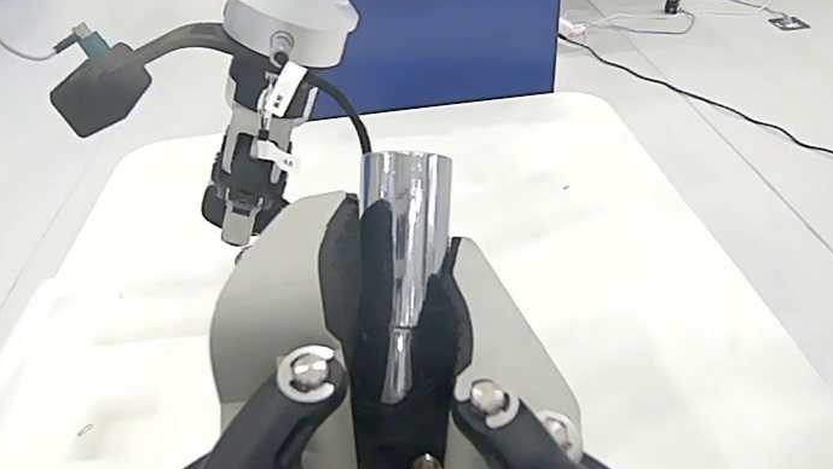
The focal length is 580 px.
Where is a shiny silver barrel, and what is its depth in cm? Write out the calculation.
Pixel: (410, 180)
Edges: (397, 399), (407, 152)
Apparent span = sqrt((407 - 397)**2 + (399 - 152)**2) = 247 px
Real span ~ 5.3 cm
Distance = focal length * real span / apparent span = 580 * 5.3 / 247 = 12.4 cm
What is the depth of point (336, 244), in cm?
12.4
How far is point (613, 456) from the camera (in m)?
0.350
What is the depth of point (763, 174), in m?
1.573
